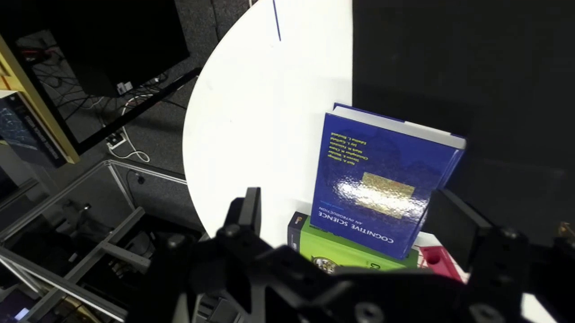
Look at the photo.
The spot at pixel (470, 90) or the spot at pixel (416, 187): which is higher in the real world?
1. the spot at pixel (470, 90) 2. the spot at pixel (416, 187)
2
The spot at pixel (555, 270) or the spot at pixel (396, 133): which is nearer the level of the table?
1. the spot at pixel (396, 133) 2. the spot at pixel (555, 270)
1
